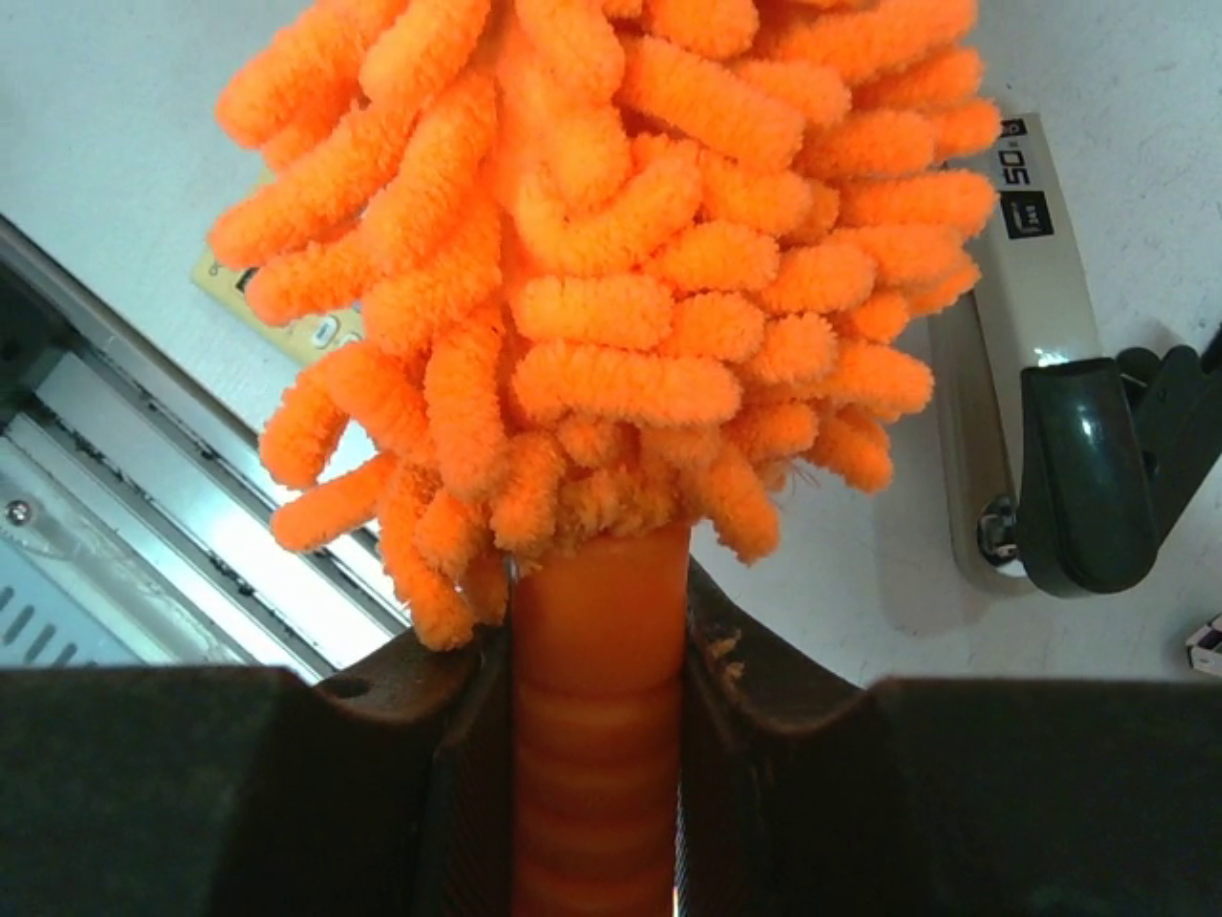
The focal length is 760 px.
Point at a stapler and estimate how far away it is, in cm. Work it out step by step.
Pixel: (1079, 449)
Edges: (1063, 194), (1099, 593)
Apparent size = sqrt((1099 - 1063)**2 + (593 - 194)**2) = 401 px
Real size ~ 11.5 cm
Depth = focal length * real size / apparent size = 760 * 11.5 / 401 = 21.8 cm
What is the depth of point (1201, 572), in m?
0.25
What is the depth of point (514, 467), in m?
0.08
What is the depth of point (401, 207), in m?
0.07
